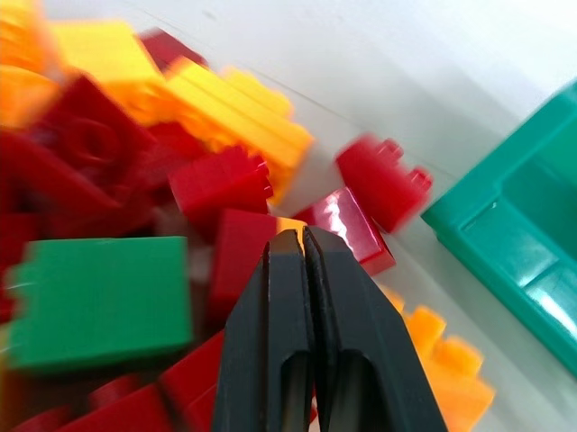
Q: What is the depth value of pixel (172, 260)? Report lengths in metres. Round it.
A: Maybe 0.10 metres.
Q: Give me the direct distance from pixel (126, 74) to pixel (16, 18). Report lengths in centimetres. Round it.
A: It's about 5 centimetres.
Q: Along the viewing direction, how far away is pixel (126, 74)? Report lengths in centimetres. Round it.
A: Its depth is about 13 centimetres.
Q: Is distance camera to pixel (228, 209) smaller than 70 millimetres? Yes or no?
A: No
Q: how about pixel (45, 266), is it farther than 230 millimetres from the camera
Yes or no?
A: No
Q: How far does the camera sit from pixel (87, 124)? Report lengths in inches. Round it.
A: About 4 inches from the camera.
